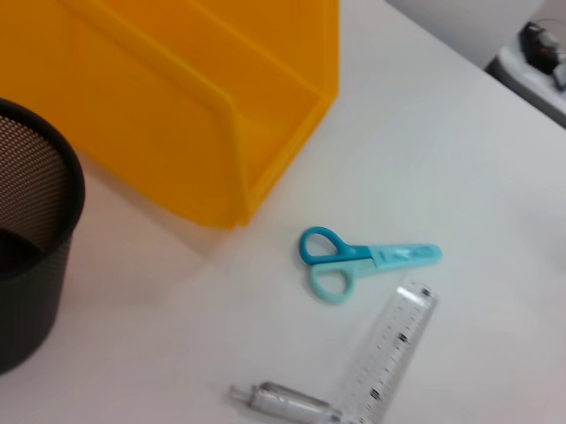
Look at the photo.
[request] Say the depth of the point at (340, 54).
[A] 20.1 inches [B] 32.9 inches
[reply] A
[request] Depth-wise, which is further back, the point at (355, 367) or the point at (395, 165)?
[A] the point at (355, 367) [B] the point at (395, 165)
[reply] B
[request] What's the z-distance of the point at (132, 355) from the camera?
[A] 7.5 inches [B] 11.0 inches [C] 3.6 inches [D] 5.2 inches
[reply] B
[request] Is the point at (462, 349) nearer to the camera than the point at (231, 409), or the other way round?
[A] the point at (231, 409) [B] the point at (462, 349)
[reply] A
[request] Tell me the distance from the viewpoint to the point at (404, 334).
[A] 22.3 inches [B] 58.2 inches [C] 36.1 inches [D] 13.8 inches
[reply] D
